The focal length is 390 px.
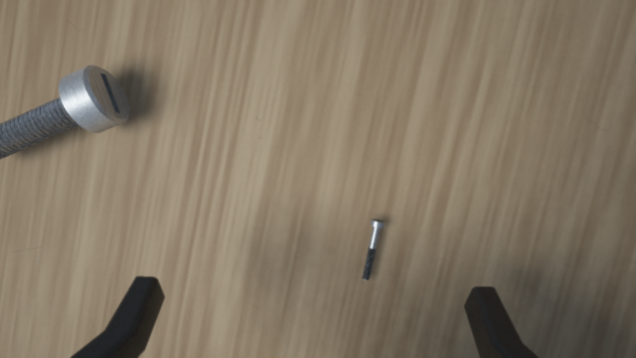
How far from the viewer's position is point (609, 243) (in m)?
0.137

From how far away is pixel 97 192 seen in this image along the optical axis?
0.522 feet

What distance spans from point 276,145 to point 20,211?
114 mm

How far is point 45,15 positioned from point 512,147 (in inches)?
7.45

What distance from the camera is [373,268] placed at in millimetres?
148

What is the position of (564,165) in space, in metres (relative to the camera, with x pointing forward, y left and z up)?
(0.137, -0.087, 0.005)

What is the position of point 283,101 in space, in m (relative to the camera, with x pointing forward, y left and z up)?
(0.148, 0.013, 0.029)

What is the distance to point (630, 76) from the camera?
13.3 centimetres

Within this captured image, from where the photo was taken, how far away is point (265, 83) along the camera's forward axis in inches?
5.84

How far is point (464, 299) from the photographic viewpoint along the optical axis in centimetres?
14.4

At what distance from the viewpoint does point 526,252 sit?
14.1 cm

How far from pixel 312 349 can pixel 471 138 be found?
0.101 m

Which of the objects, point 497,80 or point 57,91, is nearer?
point 497,80

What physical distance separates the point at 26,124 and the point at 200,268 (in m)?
0.083

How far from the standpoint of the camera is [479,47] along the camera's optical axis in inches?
5.45
